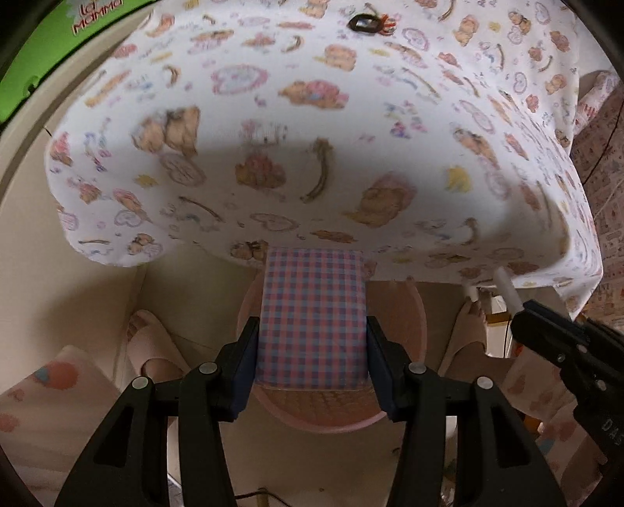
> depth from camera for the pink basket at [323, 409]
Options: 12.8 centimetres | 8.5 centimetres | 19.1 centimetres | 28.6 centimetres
28.6 centimetres
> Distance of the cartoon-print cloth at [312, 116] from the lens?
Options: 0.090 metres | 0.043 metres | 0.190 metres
0.090 metres
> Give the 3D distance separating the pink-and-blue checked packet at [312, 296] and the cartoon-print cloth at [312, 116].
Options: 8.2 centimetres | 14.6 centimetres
8.2 centimetres
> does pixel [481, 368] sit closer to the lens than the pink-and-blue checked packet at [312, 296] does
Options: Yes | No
No
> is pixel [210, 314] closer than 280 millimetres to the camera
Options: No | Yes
No
